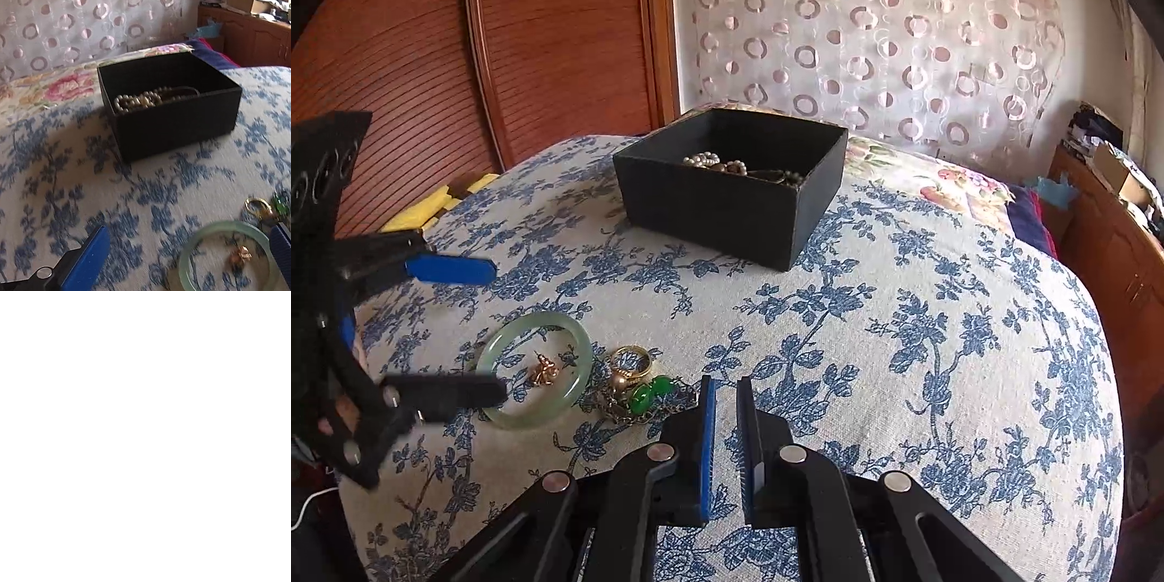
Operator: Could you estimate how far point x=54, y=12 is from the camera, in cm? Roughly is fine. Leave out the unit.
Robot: 154
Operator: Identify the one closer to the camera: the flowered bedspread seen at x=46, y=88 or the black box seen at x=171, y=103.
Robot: black box
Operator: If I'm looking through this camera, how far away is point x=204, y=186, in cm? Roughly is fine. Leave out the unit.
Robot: 18
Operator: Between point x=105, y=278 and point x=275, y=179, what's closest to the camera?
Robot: point x=105, y=278
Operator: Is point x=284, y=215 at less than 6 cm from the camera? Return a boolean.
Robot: False
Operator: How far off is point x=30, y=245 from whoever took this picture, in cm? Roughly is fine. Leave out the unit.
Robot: 16
